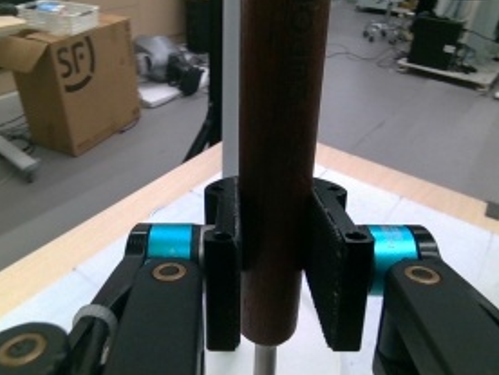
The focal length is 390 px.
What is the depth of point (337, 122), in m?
2.31
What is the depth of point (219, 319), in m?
0.08
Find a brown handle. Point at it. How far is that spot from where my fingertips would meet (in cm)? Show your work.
Where the fingertips would meet: at (266, 218), depth ≈ 11.4 cm
Brown handle: at (284, 0), depth ≈ 7.6 cm
Forward = object depth − fingertip depth = 7.6 − 11.4 = -3.8 cm
Right of the fingertips ≈ 0.0 cm
Down from the fingertips ≈ -4.4 cm
Total distance = √(forward² + right² + down²) = √((-3.8)² + 0.0² + (-4.4)²) = 5.8 cm
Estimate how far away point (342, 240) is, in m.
0.08
